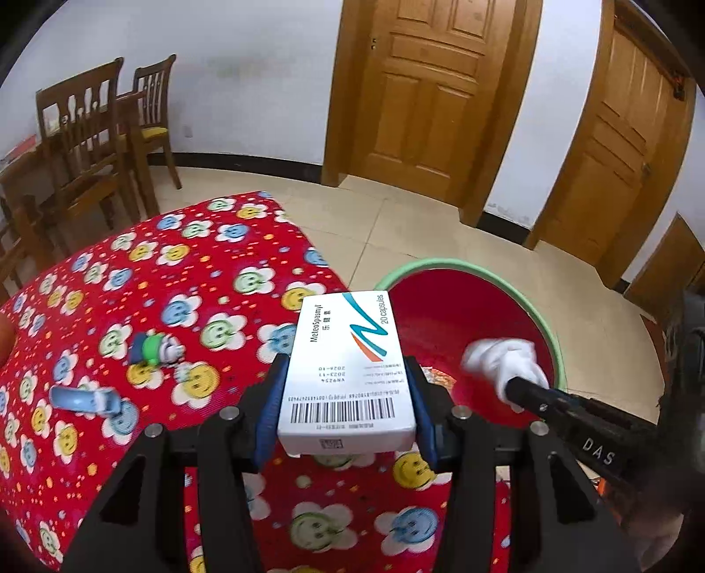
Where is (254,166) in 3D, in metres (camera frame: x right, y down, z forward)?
(-0.634, -0.836, 1.604)

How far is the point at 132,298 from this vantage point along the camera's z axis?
0.659 feet

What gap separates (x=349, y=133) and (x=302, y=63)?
533mm

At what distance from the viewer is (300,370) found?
0.350 feet

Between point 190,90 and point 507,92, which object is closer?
point 507,92

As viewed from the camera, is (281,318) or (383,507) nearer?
(383,507)

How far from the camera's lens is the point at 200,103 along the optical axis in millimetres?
1322

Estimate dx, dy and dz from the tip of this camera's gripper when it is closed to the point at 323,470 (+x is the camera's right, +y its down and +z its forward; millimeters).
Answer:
(-15, 72, 6)

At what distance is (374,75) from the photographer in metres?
1.212

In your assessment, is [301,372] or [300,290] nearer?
[301,372]

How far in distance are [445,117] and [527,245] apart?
936mm

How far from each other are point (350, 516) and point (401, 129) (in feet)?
5.725

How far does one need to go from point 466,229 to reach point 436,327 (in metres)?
1.274

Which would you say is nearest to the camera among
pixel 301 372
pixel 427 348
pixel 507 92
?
pixel 301 372

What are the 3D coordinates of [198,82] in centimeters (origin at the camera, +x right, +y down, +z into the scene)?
(-101.3, -140.5, 119.8)

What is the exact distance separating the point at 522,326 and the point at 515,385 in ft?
0.601

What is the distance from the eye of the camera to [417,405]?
0.088 metres

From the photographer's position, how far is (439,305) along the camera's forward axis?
0.361 meters

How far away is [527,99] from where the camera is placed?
872mm

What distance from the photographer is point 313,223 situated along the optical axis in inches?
51.16

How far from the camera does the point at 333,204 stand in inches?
56.97

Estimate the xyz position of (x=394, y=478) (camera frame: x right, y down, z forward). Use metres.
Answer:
(0.028, 0.115, 0.137)

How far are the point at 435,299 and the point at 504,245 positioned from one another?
4.486 ft

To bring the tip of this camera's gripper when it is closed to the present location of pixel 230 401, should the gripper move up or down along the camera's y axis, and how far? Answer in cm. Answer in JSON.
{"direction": "down", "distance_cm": 3.8}

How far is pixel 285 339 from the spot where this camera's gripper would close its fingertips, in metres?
0.082

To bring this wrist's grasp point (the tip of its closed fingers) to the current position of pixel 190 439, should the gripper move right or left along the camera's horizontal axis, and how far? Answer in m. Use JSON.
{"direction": "left", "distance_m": 0.049}

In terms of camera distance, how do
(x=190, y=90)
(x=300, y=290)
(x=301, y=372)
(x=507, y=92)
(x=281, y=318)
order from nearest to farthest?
1. (x=301, y=372)
2. (x=281, y=318)
3. (x=300, y=290)
4. (x=507, y=92)
5. (x=190, y=90)
